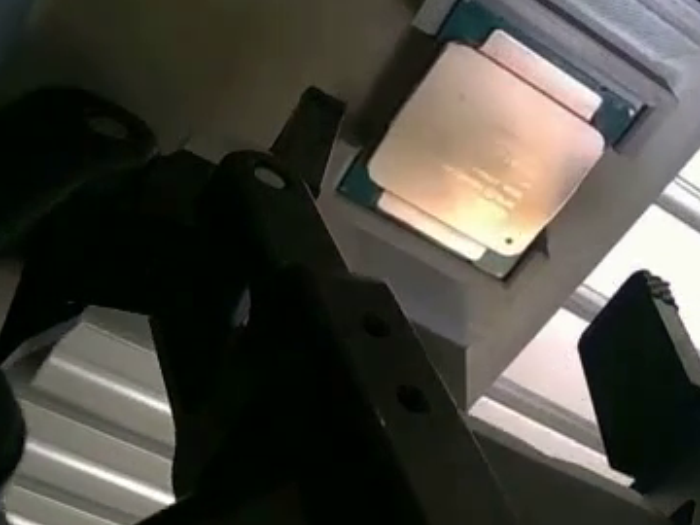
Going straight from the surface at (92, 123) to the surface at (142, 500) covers 0.20 metres.
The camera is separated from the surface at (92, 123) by 0.10 metres.
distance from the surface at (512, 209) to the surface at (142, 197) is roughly 0.09 metres
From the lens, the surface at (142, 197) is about 0.10 metres away.
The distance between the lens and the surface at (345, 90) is 0.18 metres.
